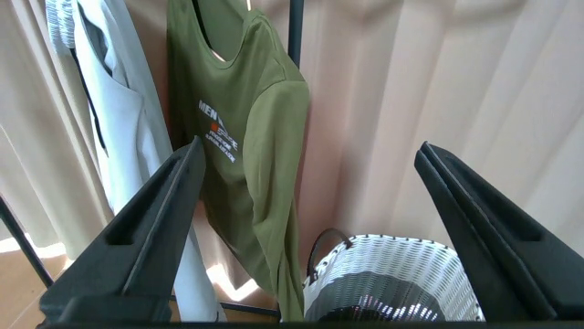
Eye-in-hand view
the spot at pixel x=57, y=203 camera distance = 0.924 meters.
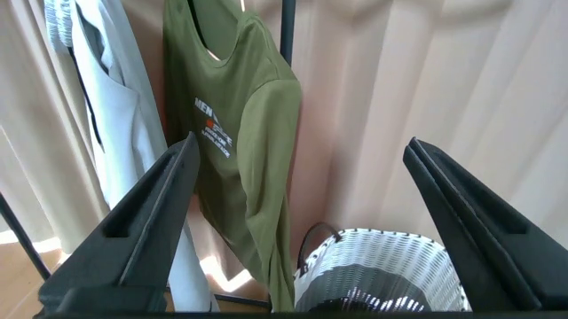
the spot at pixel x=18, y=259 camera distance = 1.060 meters.
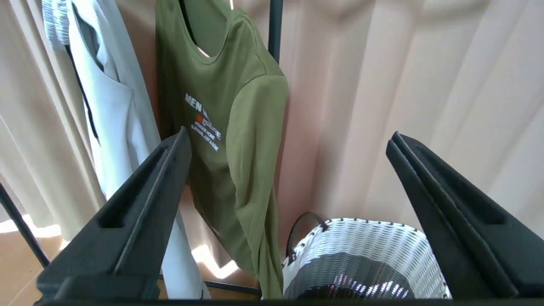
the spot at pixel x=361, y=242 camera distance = 0.752 meters.
